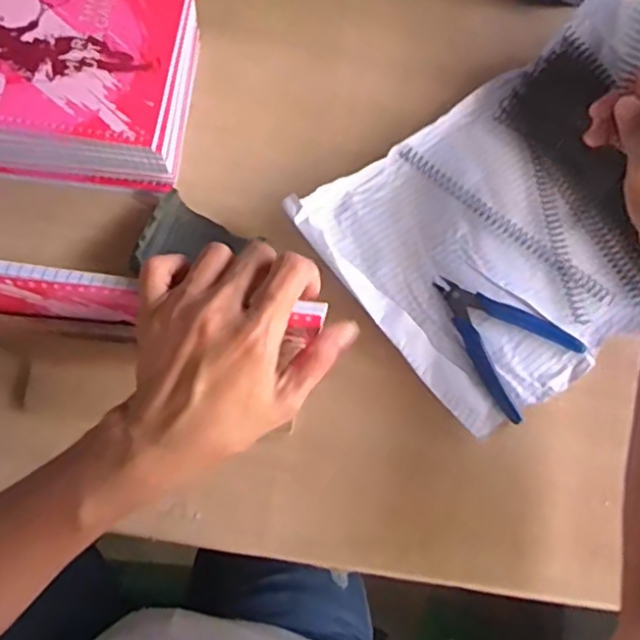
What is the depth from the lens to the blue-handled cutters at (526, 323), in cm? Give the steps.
Opposite edges: (433, 283), (587, 350)
Physical size parallel to the image plane ~ 13.1 cm
Size in the image = sqrt((587 - 433)**2 + (350 - 283)**2) = 168 px
Focal length ~ 630 px
Depth = focal length * physical size / size in the image = 630 * 13.1 / 168 = 49.1 cm
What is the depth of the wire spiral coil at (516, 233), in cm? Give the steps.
Opposite edges: (407, 147), (600, 301)
Physical size parallel to the image plane ~ 20.0 cm
Size in the image = sqrt((600 - 407)**2 + (301 - 147)**2) = 247 px
Depth = focal length * physical size / size in the image = 630 * 20.0 / 247 = 51.0 cm
